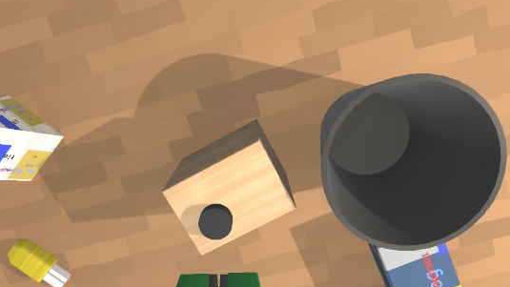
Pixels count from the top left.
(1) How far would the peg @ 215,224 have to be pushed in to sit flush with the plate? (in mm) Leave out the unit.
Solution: 7
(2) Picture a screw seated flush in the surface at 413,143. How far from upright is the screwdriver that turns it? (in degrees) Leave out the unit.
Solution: 80
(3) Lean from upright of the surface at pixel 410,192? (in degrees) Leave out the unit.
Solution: 10
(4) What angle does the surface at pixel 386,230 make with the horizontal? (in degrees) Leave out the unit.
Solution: 80
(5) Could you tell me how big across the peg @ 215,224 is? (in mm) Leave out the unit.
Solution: 18
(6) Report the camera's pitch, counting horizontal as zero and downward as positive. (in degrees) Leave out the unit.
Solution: 77
